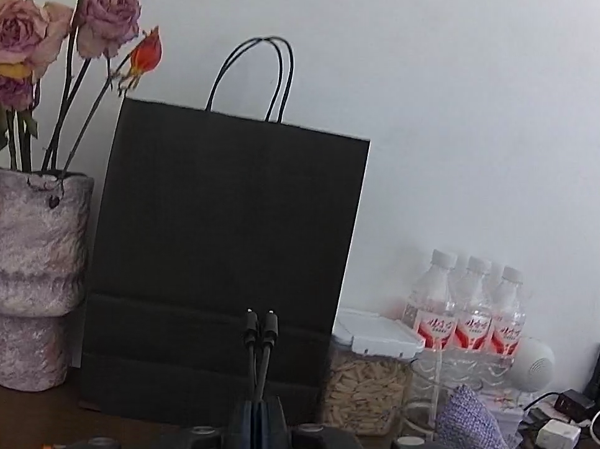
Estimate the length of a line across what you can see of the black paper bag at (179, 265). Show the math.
True size ≈ 25.3 cm
Edge pixels: (93, 249), (339, 295)
Apparent size = sqrt((339 - 93)^2 + (295 - 249)^2) = 250 px
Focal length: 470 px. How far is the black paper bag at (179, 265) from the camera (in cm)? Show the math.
Distance from the camera = focal length * true size / apparent size = 470 * 25.3 / 250 = 47.6 cm
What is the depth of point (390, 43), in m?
0.523
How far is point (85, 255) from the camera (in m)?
0.493
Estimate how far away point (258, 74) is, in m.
0.515
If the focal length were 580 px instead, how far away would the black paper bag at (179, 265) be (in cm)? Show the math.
Distance from the camera = focal length * true size / apparent size = 580 * 25.3 / 250 = 58.7 cm
